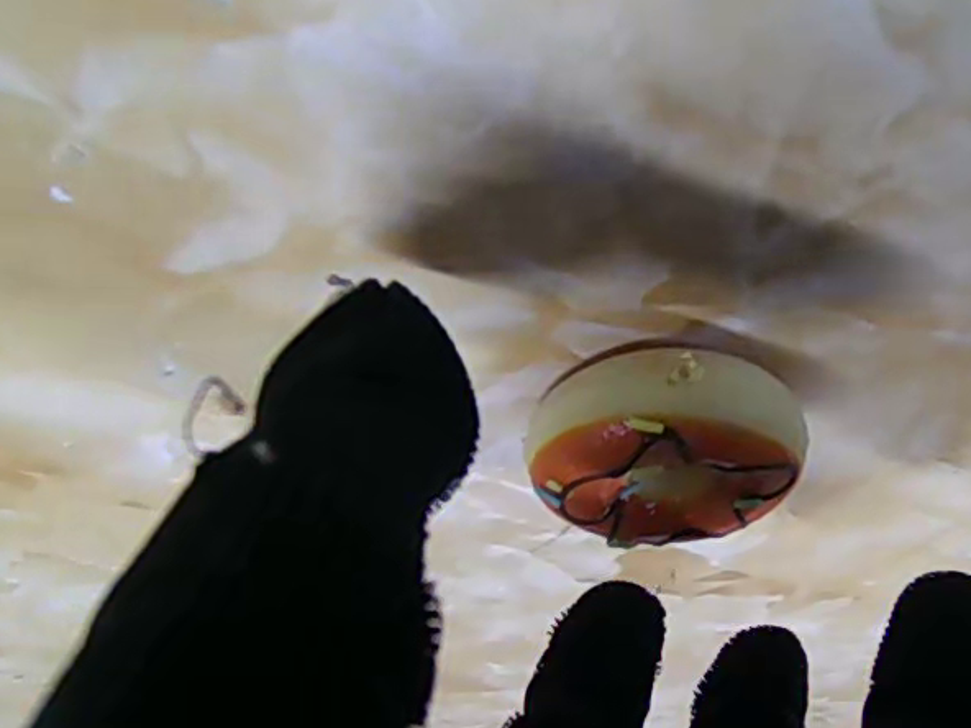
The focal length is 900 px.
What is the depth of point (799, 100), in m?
0.11
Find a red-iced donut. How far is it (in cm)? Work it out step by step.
Pixel: (666, 440)
Edge pixels: (523, 453), (806, 427)
Size in pixels = √((806 − 523)² + (453 − 427)²) = 284 px
True size ≈ 4.8 cm
Depth = focal length × true size / size in pixels = 900 × 4.8 / 284 = 15.2 cm
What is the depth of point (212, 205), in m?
0.12
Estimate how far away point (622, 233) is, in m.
0.13
